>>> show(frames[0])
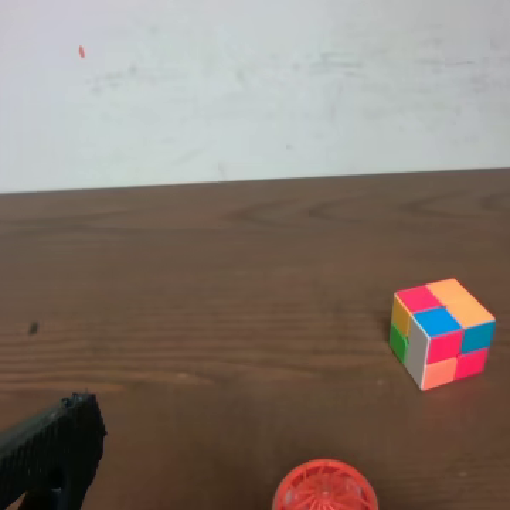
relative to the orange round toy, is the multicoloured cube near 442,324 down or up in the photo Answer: up
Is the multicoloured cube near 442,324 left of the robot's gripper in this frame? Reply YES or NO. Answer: NO
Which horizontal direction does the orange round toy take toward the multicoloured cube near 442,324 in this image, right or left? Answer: right
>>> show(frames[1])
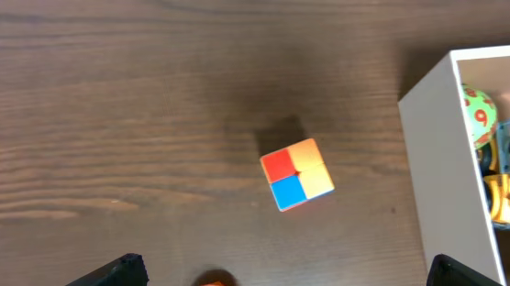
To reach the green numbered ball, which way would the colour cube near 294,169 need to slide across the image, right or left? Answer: right
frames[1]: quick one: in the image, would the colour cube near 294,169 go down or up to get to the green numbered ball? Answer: up
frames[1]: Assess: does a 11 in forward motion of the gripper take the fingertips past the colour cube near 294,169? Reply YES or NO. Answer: YES
